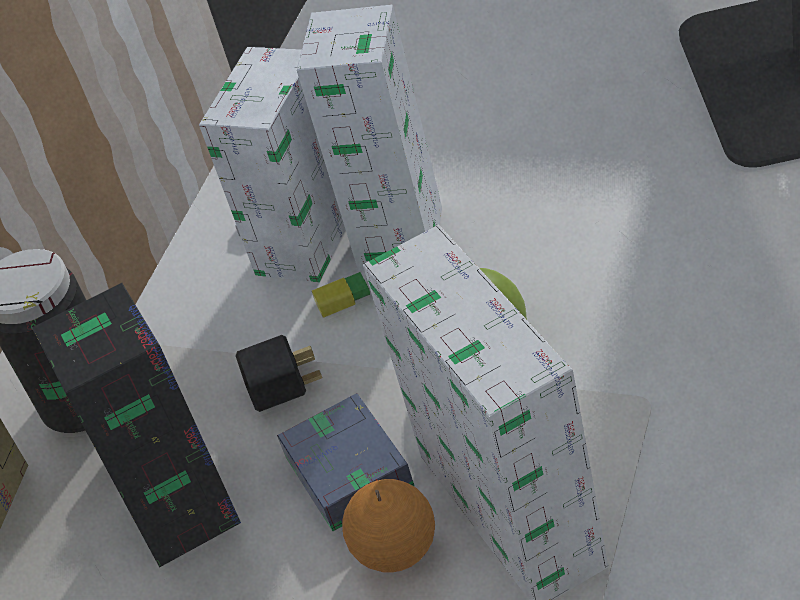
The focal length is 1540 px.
Give me the range from the camera to the box @ <341, 456>. Reply in plain English.
Depth: 1.132 metres.
What depth does the camera see the spot at pixel <346, 463> at? Reply in plain English.
About 1.127 metres from the camera.
The spot at pixel <326, 294> vs the spot at pixel <206, 162>, which is nearer the lens? Reply in plain English.
The spot at pixel <326, 294> is closer.
Range to the spot at pixel <227, 481>? Reply in plain English.
About 1.176 metres from the camera.
Find the distance between the spot at pixel <324, 125> and the camera. Reply in plain English.
1.197 metres or so.
What's the z-distance of the spot at pixel <629, 447> from the camera? Reply in plain English.
The camera is 1.122 metres from the spot at pixel <629, 447>.
Distance of the spot at pixel <629, 447> relative to the box @ <341, 456>? Reply in plain English.
0.210 metres or so.
Please tell me the depth of the spot at pixel <371, 222> as seen from the camera. Reply in plain English.
Looks like 1.268 metres.
